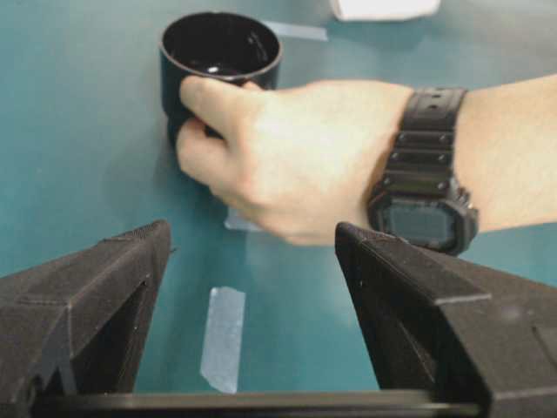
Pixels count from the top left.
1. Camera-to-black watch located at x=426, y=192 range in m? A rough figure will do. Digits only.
0.19
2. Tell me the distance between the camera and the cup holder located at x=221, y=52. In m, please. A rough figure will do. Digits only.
0.38
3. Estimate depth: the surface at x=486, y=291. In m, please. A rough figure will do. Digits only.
0.09
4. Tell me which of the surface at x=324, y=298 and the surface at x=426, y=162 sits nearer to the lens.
surface at x=426, y=162
